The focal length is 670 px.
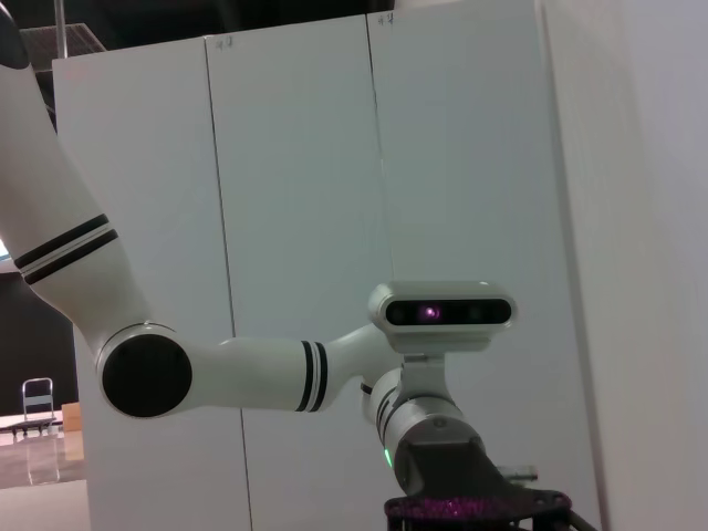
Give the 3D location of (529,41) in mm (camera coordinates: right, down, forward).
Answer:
(346, -466, 1389)

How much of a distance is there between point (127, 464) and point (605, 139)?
1.123 m

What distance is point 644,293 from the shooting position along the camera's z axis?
3.491ft

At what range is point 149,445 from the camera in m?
1.401

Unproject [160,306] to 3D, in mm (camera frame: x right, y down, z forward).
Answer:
(-420, 82, 1408)

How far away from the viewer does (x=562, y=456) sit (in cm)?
136.2

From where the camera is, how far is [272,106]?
1.409 meters

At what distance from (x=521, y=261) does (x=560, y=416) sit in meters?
0.323

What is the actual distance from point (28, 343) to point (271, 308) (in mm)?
3418

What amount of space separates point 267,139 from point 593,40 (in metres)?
0.658

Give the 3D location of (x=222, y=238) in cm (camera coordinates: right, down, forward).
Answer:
(-29.2, -6.2, 141.3)

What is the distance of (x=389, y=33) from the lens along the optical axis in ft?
4.604

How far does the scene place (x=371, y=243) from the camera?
139.9cm

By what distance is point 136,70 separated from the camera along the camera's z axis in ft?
4.644

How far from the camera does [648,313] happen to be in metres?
1.057

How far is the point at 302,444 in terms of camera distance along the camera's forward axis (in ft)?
4.585

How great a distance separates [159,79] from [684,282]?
42.39 inches

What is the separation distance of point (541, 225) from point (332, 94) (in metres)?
0.512
